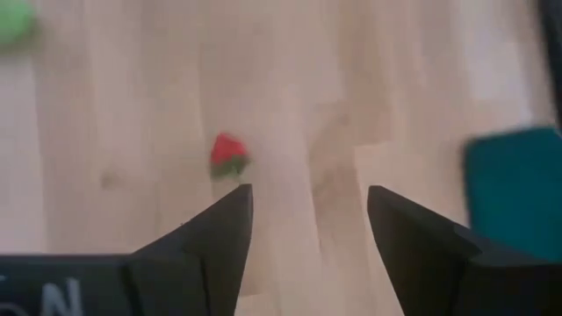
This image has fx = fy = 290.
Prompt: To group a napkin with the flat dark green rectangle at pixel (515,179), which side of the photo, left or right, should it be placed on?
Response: right

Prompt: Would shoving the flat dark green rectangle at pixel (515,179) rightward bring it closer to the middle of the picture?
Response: no

